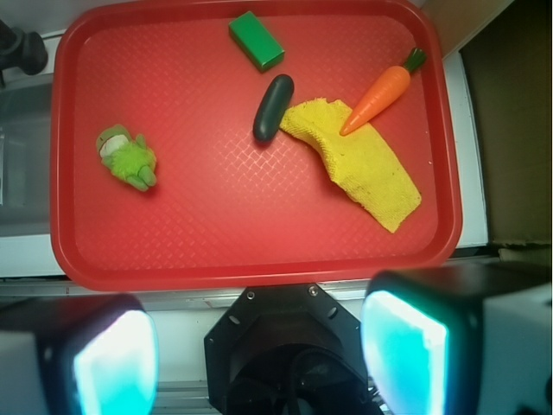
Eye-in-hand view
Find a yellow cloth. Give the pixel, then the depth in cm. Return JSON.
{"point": [362, 163], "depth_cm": 26.0}
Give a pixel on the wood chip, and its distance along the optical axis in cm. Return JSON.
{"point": null, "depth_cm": null}
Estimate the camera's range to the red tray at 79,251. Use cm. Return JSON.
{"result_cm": 28.6}
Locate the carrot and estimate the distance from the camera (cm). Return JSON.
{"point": [380, 92], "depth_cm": 27.8}
